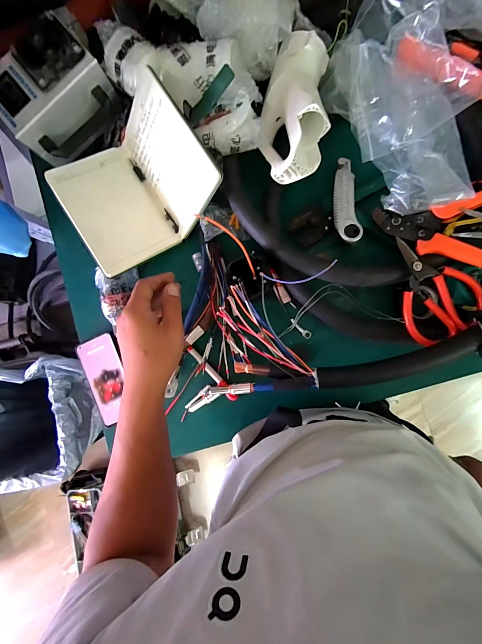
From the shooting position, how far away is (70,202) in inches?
19.37

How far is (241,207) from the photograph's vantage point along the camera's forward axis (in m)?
0.47

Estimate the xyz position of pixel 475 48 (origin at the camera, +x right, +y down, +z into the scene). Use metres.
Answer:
(0.365, -0.424, 0.457)

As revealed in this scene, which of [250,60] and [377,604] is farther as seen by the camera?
[250,60]

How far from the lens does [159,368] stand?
0.31 meters

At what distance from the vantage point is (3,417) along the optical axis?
102.3cm

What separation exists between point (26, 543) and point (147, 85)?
193.2 centimetres

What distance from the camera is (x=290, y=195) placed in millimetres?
506

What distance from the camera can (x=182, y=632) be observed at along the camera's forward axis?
0.545 ft

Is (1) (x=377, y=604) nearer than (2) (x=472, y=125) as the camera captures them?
Yes

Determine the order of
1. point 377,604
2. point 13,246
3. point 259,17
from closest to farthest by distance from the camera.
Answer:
1. point 377,604
2. point 259,17
3. point 13,246

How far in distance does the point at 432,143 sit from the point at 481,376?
1250 millimetres

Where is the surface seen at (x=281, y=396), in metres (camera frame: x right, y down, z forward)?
(0.069, 0.128, 0.507)

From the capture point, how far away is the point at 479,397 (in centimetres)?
125.4

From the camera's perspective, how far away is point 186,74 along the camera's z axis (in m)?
0.44

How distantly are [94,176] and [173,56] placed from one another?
0.22 meters

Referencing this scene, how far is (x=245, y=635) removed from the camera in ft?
0.53

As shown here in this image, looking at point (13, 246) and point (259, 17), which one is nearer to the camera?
point (259, 17)

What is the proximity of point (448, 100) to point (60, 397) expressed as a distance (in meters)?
1.08

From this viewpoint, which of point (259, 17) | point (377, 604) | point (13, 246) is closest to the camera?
point (377, 604)

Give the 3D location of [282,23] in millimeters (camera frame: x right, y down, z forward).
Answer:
(61, -447, 439)

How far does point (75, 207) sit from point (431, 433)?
1467 millimetres

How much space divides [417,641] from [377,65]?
0.59 m
